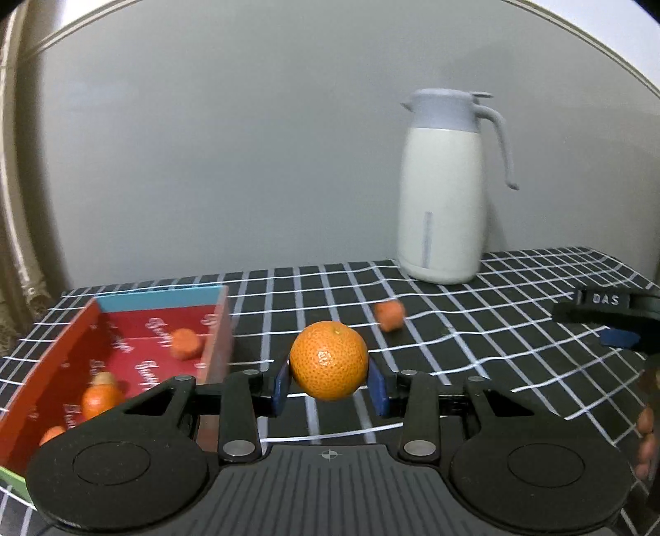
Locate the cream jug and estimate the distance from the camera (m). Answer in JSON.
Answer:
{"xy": [444, 206], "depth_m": 0.356}

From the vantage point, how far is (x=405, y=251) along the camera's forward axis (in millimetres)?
415

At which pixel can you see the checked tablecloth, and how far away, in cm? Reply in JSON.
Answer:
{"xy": [474, 350], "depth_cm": 27.2}

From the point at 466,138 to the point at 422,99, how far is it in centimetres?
7.5

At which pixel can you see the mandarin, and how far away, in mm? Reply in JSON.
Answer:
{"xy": [329, 360], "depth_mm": 121}

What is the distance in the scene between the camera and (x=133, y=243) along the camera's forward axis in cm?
46.4

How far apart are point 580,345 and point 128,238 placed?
69.1 cm

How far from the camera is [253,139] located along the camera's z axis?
0.42 m

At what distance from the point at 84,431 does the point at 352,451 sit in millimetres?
67

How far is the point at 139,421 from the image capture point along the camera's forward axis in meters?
0.06

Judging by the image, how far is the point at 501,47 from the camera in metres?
0.37

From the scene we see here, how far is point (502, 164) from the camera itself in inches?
18.29

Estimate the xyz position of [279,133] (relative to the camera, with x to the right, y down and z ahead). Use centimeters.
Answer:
(-7.6, -22.6, 42.2)

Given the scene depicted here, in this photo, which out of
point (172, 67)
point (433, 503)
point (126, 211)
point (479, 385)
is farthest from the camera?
point (126, 211)

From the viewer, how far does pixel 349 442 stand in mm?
195

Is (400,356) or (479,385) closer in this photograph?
(479,385)

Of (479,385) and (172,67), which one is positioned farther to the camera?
(172,67)

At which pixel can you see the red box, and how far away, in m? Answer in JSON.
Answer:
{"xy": [136, 342], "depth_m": 0.292}

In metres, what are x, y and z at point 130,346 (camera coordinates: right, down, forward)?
(-0.221, 0.071, 0.286)

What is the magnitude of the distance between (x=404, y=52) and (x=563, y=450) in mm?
528

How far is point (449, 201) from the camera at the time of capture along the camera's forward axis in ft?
1.16
